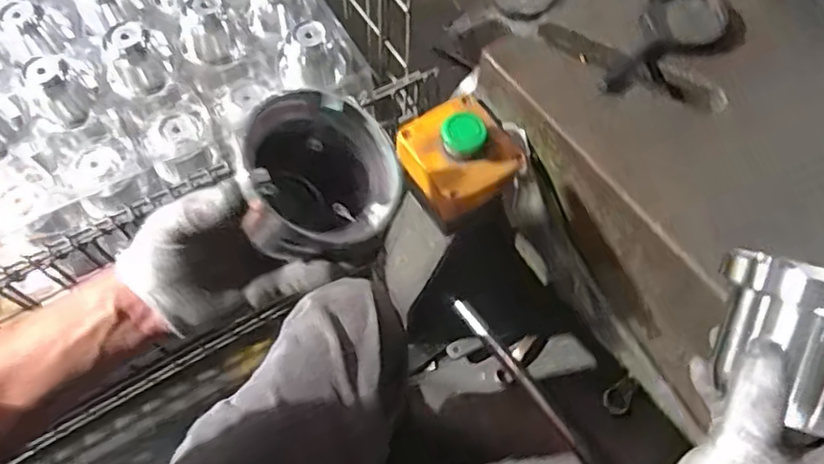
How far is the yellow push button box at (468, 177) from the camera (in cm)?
49.5
